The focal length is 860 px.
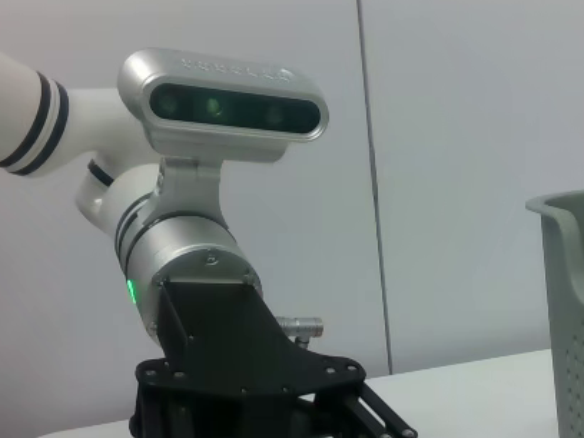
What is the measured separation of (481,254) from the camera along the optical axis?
0.853 meters

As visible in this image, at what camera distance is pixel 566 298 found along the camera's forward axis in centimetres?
40.8

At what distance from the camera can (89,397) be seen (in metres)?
0.819

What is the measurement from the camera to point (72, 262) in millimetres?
805

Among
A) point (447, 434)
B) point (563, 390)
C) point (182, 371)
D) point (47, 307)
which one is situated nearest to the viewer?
point (182, 371)

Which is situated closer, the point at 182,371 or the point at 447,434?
the point at 182,371

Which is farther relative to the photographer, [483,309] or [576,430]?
[483,309]

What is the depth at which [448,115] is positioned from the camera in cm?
83.1

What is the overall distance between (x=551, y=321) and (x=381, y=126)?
16.44 inches

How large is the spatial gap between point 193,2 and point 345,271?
0.284 m

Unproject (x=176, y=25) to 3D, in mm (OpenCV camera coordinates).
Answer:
(-102, -172, 794)

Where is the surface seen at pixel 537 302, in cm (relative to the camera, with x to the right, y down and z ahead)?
(24.8, 8.5, 86.2)

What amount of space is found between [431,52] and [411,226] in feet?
0.548

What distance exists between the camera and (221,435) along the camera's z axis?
36.3 cm

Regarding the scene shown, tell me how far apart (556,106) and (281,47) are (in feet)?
0.889

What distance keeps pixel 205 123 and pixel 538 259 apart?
526 millimetres

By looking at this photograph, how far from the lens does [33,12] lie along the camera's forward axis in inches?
30.73

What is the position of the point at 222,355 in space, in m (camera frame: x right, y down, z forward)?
(-0.031, 0.060, 0.382)

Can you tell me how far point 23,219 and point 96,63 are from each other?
153 millimetres

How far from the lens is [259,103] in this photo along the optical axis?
1.413ft

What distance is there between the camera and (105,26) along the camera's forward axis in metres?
0.787

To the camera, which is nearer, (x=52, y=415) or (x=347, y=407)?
(x=347, y=407)

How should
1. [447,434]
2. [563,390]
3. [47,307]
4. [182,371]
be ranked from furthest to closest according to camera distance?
[47,307] > [447,434] > [563,390] > [182,371]
